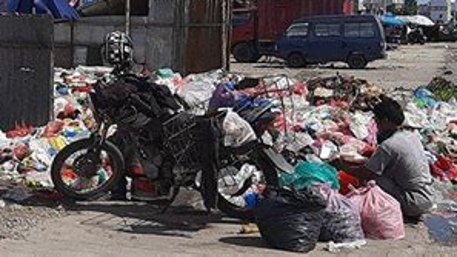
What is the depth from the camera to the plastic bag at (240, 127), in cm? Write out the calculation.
Edges: (230, 108), (230, 146)
Physical size across the line of sight ≈ 32.5 cm
Size in the image = 146 - 108 = 38 px
Focal length ≈ 830 px
Distance = focal length · physical size / size in the image = 830 · 32.5 / 38 = 709.9 cm
